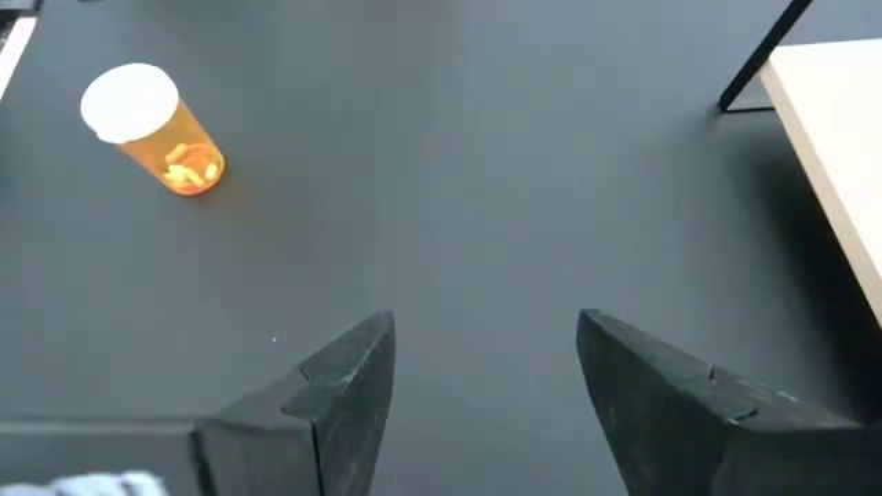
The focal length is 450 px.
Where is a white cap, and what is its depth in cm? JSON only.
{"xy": [130, 98], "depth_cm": 22.8}
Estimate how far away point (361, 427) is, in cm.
7.7
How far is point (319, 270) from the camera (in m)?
0.25
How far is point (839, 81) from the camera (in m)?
0.24
